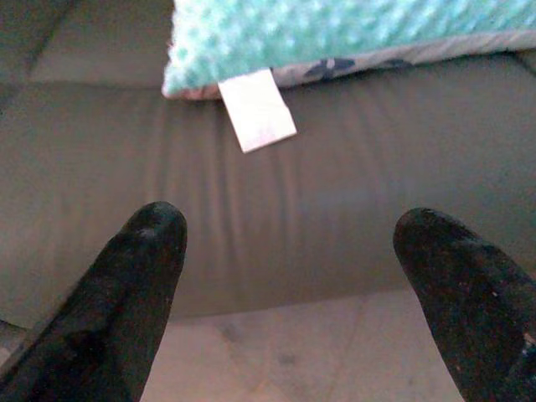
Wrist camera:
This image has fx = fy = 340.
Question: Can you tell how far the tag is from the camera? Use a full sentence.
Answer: Measured from the camera, the tag is 281 millimeters away.

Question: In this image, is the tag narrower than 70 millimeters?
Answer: yes

